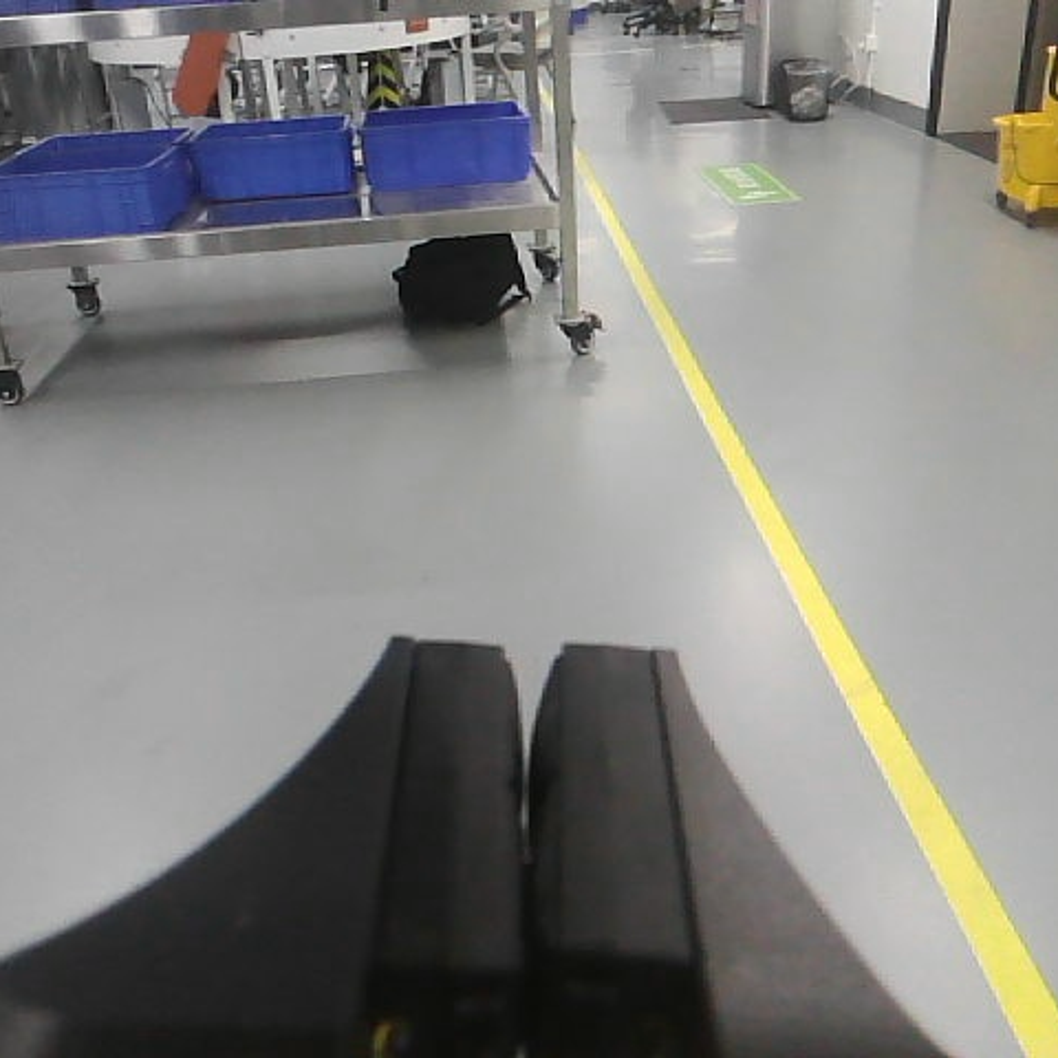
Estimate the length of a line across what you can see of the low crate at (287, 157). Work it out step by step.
True size: about 42.0 cm
Endpoints: (194, 165), (352, 153)
Size in the image = sqrt((352 - 194)^2 + (165 - 153)^2) = 158 px
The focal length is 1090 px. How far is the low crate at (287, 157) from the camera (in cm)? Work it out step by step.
Distance from the camera = focal length * true size / size in the image = 1090 * 42.0 / 158 = 289.7 cm
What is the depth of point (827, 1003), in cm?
7.2
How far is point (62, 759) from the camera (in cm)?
149.2
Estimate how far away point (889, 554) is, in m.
1.855
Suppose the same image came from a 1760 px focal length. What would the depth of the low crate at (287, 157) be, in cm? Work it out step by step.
Distance from the camera = focal length * true size / size in the image = 1760 * 42.0 / 158 = 467.8 cm
